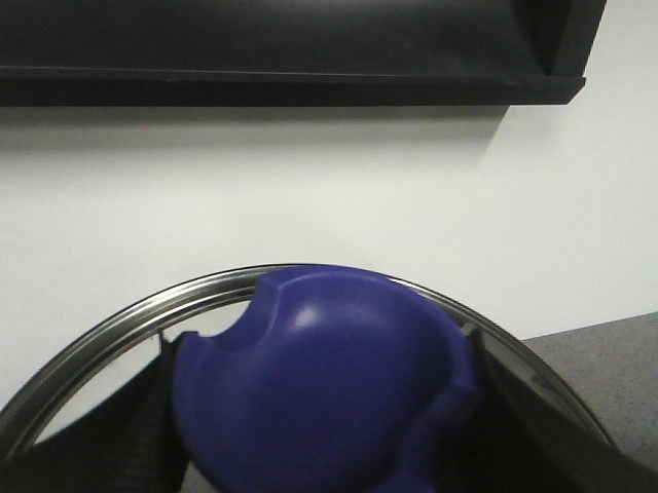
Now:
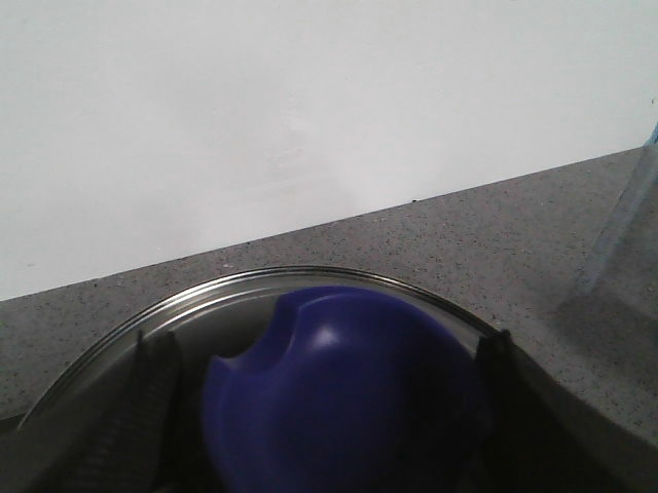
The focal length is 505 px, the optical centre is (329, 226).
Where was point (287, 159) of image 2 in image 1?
hidden
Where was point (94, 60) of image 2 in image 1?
[263, 250]
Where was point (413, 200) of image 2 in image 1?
hidden
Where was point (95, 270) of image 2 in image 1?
hidden
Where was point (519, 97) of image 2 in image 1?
[565, 266]
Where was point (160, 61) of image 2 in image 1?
[303, 249]
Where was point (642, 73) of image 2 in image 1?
out of view
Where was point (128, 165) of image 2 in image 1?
hidden
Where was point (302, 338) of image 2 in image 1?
moved
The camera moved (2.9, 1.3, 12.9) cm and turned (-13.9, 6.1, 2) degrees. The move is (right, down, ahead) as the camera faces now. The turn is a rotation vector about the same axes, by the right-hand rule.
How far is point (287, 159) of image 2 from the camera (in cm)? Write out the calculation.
Match in image 1: hidden, so can't triangulate
Depth by eye ≈ 38.9 cm
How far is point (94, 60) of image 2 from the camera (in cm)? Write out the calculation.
Match in image 1: (263, 250)
Lens distortion: small
Corrected for the turn = (263, 250) rotated by (13.9, -6.1, -2) degrees = (204, 129)
Disparity in x = 204 - 94 = 110 px
Pixels from centre = 204 - 329 = -125 px
Depth = (focal length · move right - pixels from centre · move ahead) / disparity = (505 · 2.9 - (-125) · 12.9) / 110 = (1464.5 - (-1612.5)) / 110 = 3077 / 110 = 28.0 cm
